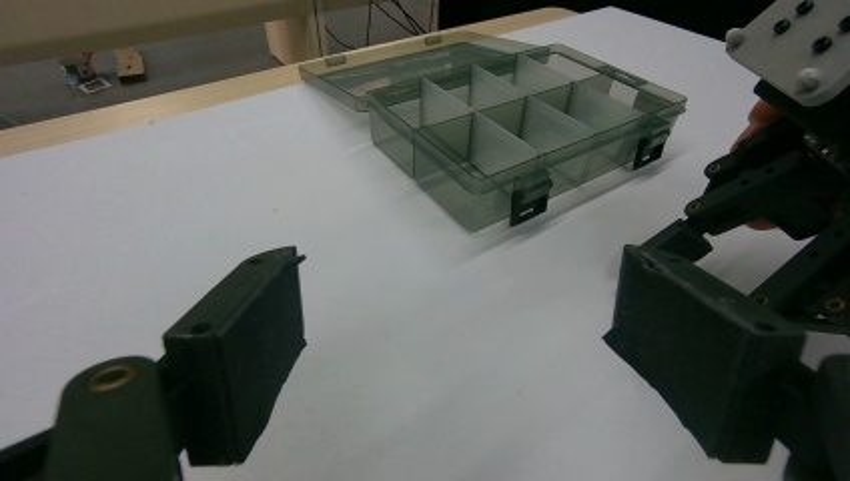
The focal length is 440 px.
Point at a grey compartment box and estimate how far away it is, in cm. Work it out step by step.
Position in the image: (476, 151)
Opposite edges: (381, 148), (684, 102)
Apparent span = sqrt((684 - 381)**2 + (148 - 102)**2) = 306 px
Physical span ~ 21.7 cm
Distance = focal length * physical span / apparent span = 440 * 21.7 / 306 = 31.2 cm
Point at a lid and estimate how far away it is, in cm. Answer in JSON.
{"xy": [345, 75], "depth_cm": 41.4}
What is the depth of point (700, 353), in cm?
7.6
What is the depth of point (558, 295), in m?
0.23
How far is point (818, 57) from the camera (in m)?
0.14
